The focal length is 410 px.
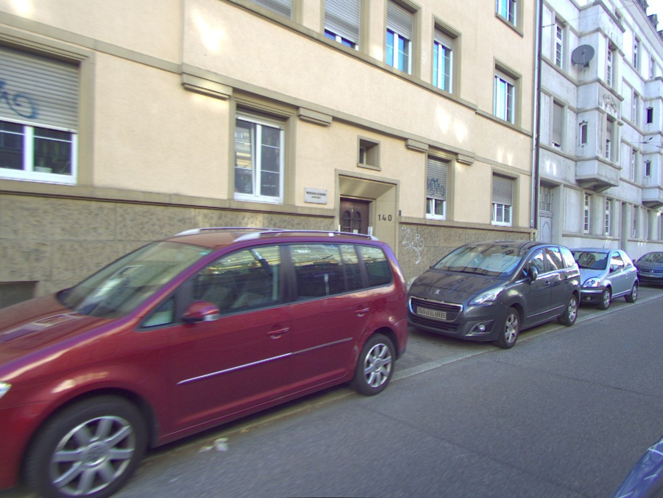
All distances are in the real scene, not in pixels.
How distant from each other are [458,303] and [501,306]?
61 centimetres

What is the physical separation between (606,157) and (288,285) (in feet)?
65.7

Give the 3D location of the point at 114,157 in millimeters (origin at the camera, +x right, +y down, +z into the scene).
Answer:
(-3256, -1326, 6171)

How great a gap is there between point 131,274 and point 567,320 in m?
8.04

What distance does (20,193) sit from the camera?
5.40 metres

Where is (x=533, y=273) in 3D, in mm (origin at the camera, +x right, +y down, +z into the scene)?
(3369, 386, 6850)

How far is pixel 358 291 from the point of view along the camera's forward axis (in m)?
4.09

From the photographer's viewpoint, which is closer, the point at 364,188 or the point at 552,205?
the point at 364,188

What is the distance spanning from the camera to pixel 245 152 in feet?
25.6

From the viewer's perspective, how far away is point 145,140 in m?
6.44

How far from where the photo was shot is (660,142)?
2559 cm

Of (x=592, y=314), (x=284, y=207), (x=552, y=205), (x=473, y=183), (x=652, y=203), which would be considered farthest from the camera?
(x=652, y=203)

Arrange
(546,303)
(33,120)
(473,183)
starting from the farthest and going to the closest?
(473,183) > (546,303) > (33,120)

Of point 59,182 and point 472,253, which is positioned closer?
point 59,182

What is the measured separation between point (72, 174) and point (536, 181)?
15.0 m

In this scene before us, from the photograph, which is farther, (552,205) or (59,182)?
(552,205)

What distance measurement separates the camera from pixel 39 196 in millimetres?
5529

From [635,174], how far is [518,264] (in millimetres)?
23178

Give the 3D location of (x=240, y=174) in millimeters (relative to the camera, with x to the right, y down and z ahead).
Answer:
(-1720, -1346, 7734)

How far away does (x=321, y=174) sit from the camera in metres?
8.78

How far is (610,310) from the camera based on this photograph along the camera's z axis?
9971mm

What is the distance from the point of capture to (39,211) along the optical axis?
553 cm

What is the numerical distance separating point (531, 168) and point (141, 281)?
600 inches
